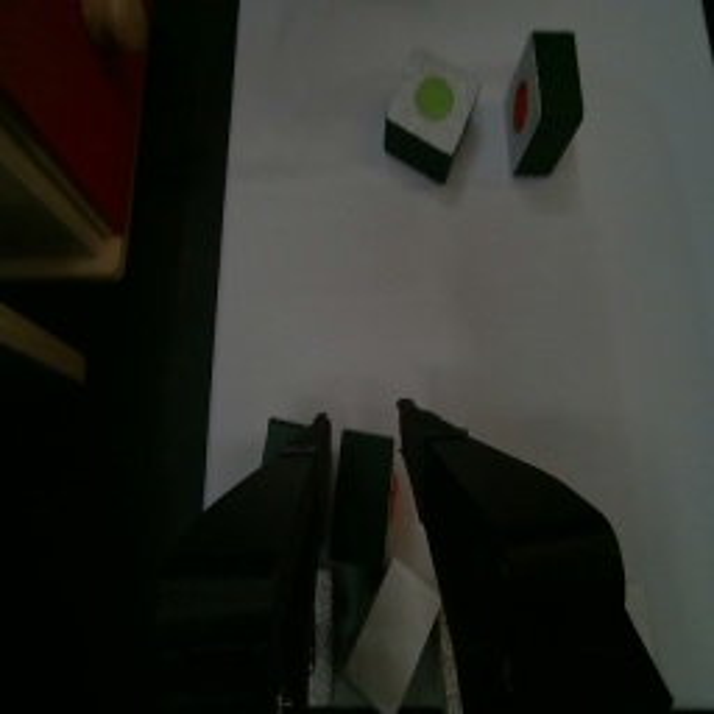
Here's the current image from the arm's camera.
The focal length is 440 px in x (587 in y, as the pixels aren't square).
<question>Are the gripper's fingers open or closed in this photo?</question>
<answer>The gripper's fingers are partly open, with a gap between them.</answer>
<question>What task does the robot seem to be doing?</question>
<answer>It seems to be picking up or sorting small blocks marked with coloured dots.</answer>
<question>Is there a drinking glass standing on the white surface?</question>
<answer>No, there isn't.</answer>
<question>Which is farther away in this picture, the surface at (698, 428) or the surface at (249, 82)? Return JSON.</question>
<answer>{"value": "surface at (249, 82)"}</answer>
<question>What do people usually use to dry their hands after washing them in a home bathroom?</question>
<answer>A hand towel.</answer>
